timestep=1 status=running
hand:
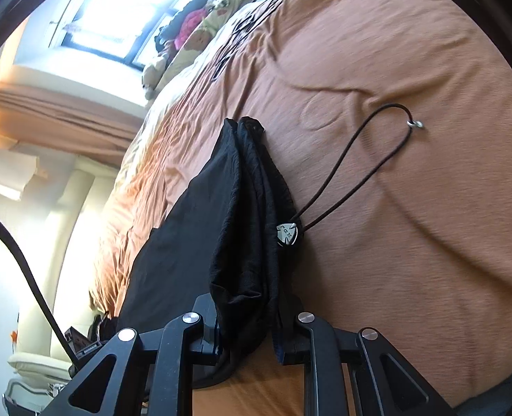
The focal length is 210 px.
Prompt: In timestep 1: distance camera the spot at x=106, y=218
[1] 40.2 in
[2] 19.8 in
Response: 1

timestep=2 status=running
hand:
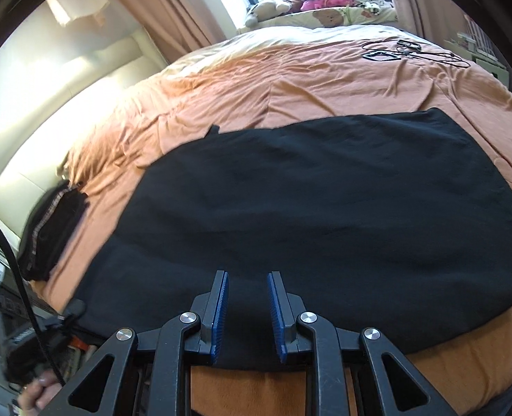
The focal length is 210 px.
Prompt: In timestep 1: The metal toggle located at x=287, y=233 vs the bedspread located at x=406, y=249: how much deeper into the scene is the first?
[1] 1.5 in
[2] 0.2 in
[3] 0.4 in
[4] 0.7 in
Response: 1

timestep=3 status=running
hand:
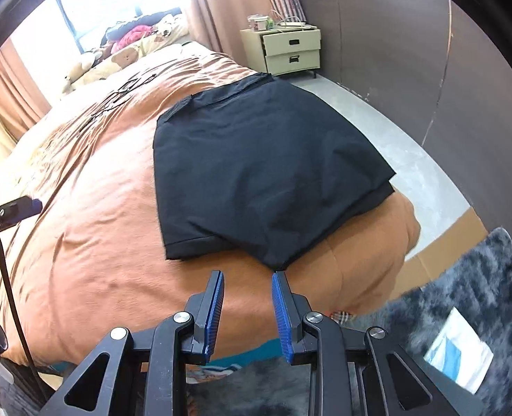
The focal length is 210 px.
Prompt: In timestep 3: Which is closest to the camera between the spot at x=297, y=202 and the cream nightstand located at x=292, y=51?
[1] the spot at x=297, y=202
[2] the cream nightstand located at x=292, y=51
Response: 1

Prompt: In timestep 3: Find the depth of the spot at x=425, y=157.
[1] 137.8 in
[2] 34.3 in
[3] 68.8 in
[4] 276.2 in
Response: 2

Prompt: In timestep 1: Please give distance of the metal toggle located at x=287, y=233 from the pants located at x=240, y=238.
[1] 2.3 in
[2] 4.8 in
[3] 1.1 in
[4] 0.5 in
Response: 3

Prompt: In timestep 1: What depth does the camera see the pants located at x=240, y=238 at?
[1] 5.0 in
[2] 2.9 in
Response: 1

